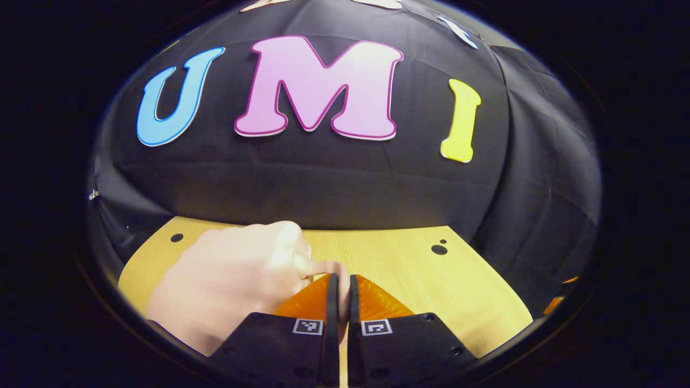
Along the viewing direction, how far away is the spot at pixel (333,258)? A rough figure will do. about 43 centimeters
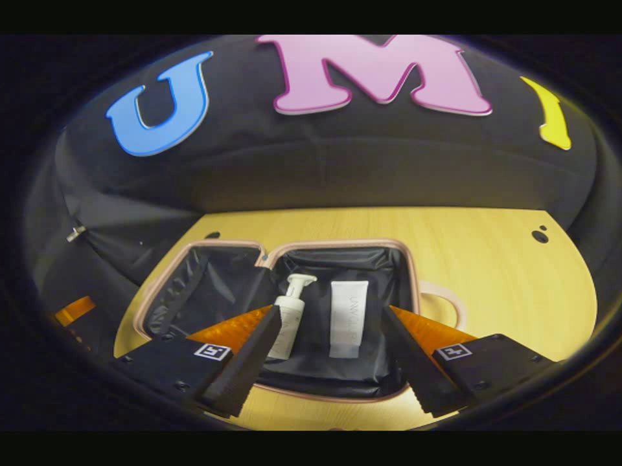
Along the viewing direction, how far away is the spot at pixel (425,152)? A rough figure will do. about 31 centimeters
